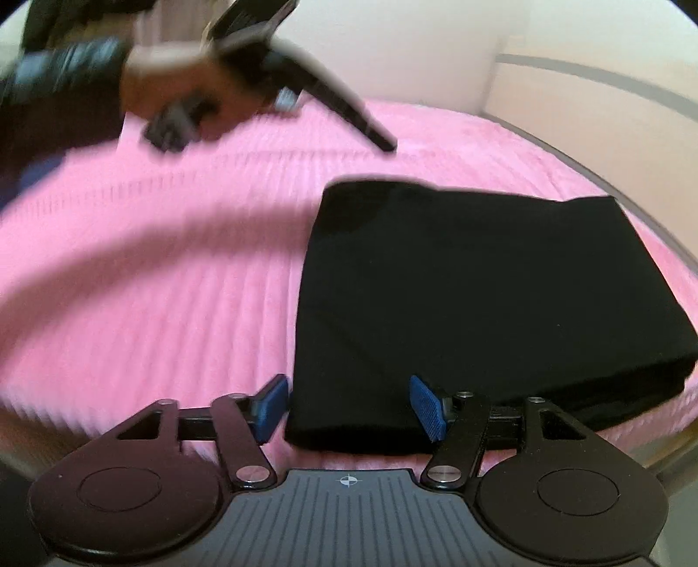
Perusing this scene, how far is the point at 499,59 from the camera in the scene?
1004 mm

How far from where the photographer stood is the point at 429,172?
447mm

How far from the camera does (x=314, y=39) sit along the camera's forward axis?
1.064 meters

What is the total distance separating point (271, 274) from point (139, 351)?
115mm

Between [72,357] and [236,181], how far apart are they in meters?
0.284

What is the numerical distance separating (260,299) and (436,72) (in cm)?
144.4

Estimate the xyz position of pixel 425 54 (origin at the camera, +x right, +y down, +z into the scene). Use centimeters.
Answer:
(37.3, -108.2, 108.1)

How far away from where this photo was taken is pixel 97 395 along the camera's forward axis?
0.154 m

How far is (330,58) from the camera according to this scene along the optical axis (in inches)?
44.24

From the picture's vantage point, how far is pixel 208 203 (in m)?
0.329

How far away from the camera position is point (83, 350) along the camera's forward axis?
0.576ft

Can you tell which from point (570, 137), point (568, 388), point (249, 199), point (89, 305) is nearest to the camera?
point (568, 388)

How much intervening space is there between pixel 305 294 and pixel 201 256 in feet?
0.372

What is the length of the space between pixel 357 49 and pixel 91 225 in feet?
4.384

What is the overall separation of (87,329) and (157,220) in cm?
15.4

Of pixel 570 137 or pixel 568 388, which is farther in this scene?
pixel 570 137

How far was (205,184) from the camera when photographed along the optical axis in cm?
36.4

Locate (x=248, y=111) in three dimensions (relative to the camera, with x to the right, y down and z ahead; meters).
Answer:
(-0.076, -0.157, 0.227)

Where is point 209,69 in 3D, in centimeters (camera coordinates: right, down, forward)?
(-10.4, -18.4, 19.2)

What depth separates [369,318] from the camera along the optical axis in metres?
0.183

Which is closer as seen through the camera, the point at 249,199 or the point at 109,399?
the point at 109,399

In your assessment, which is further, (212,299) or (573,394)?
(212,299)

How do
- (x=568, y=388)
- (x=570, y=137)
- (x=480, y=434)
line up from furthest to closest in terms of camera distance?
(x=570, y=137)
(x=568, y=388)
(x=480, y=434)
